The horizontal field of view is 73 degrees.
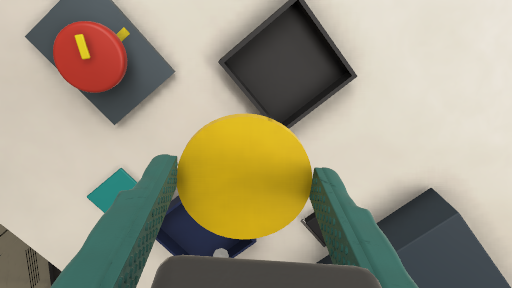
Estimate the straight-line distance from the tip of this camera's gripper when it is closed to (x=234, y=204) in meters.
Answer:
0.02

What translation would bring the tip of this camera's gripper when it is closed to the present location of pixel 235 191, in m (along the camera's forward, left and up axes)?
(0.002, 0.005, -0.007)

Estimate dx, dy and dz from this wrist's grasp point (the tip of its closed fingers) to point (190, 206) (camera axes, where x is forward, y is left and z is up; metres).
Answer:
(0.004, 0.027, -0.015)

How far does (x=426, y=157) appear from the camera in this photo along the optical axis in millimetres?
411

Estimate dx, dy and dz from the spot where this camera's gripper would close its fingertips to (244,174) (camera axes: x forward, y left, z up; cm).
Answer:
(-0.1, 0.0, 0.1)

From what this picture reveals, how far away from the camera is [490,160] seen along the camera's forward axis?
0.41m

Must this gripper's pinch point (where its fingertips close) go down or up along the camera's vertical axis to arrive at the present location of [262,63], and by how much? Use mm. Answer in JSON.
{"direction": "up", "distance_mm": 101}

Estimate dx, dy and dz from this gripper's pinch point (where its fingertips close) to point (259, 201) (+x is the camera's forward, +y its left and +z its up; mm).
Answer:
(4, -7, -13)

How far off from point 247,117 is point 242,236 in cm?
6.4

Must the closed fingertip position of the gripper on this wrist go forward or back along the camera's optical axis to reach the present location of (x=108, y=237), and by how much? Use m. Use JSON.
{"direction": "back", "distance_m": 0.068}

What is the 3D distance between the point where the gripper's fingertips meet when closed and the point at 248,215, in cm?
2.1

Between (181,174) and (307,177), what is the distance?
0.06 meters

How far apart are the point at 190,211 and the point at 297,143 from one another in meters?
0.06

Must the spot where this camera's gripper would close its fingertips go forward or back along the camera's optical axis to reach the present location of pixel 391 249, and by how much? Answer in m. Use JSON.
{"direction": "back", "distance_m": 0.059}

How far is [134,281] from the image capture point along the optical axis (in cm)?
10.0

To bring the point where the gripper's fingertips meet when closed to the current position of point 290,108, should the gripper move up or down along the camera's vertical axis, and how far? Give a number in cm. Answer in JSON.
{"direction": "up", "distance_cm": 5.5}

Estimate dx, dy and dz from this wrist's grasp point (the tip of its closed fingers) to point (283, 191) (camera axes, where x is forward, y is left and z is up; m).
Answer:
(0.002, -0.019, -0.007)

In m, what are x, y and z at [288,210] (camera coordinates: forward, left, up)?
(0.174, -0.016, -0.034)

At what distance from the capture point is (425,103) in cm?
38.8

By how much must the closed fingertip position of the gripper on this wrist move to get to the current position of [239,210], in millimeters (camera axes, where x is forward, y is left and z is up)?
(5, 3, -17)
